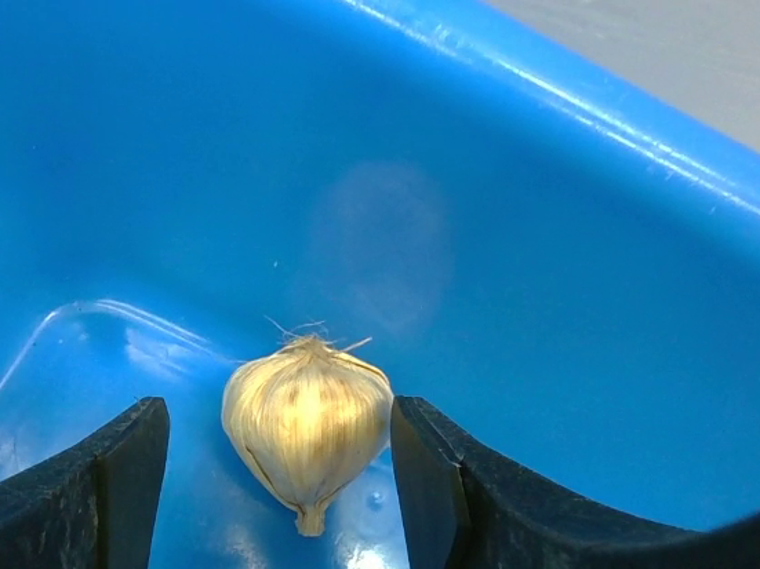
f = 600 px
How far is the blue bin near (48, 186) laterally from where the fingertips are?
Options: 57 mm left | 57 mm right
Answer: 57 mm left
Say how far the tool tip is from the white toy garlic bulb near (305, 396). Report lengths in mm.
Answer: 8 mm
Ignoring left-right and up-down, how far ahead of the fingers along the gripper's axis is the blue bin near (48, 186)?
Options: 11 mm | 22 mm | 6 mm | 42 mm
Answer: 42 mm
